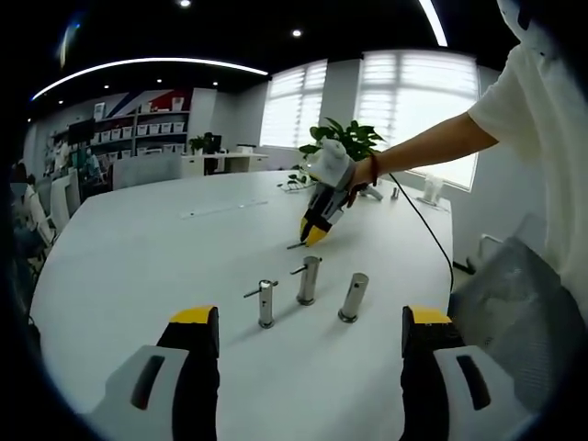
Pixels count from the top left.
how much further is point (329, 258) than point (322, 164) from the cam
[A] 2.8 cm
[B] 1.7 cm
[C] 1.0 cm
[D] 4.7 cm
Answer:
[D] 4.7 cm
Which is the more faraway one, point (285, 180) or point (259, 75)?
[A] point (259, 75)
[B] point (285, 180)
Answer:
[A] point (259, 75)
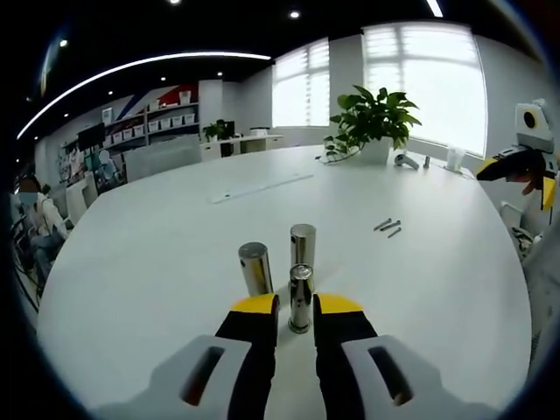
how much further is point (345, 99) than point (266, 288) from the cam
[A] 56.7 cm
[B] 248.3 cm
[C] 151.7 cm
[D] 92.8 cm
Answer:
[A] 56.7 cm
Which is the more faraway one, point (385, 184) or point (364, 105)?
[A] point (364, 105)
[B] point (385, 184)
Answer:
[A] point (364, 105)
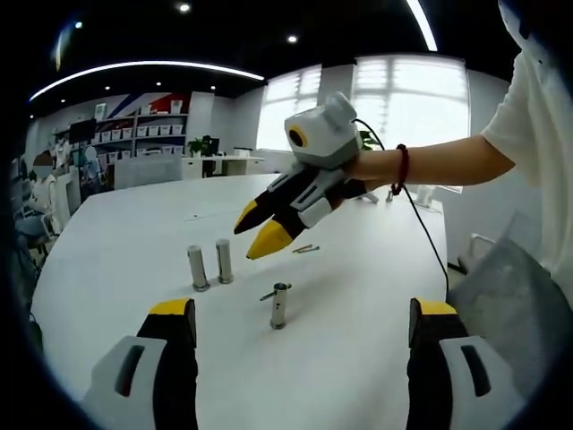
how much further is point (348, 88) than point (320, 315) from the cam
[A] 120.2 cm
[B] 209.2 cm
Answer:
[B] 209.2 cm
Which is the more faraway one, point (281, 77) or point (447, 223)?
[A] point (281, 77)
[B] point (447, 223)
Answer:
[A] point (281, 77)
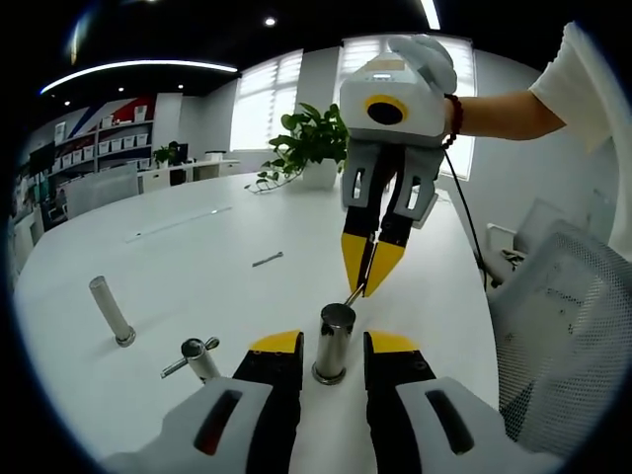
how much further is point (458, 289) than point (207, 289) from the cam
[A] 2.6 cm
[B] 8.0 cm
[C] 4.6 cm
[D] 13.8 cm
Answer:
[C] 4.6 cm
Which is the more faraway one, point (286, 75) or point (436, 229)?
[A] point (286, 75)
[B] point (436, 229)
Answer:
[A] point (286, 75)
